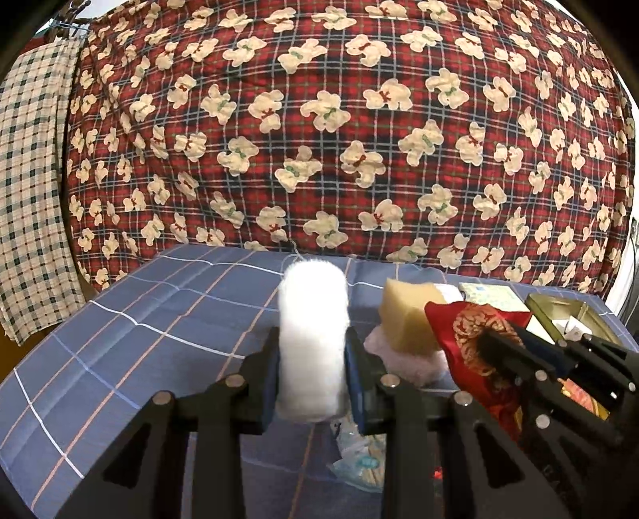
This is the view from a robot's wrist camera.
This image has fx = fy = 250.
From where this photo was taken, how far away is point (396, 277)? Measure in cm. Reply in plain English.
From the lens, point (396, 277) is about 38.5 cm away.
Give the depth of point (247, 135) relative to the camera. Measure in cm. Reply in plain English.
Along the camera's viewing axis, point (247, 135) is 34.9 cm out.
Compare the depth of point (369, 392) and point (199, 346); which is closer to the camera? Reply in plain English.
Looking at point (369, 392) and point (199, 346), the camera sits closer to point (369, 392).
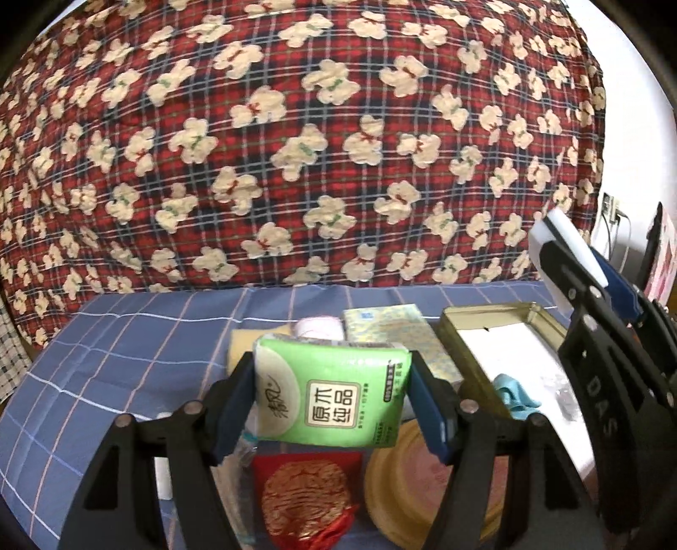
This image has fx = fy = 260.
From where this photo was taken, how far away is point (283, 222)? Measure in cm. Reply in plain English.
From the lens, point (283, 222) is about 37.3 cm away.
Give the depth of point (360, 372) relative to the camera. Measure in cm. Reply in plain English.
Along the camera's viewing axis, point (360, 372) is 10.1 cm out.
Compare the depth of point (429, 203) and point (193, 210); which is closer to the camera? Reply in plain English.
Looking at point (429, 203) and point (193, 210), the camera sits closer to point (193, 210).
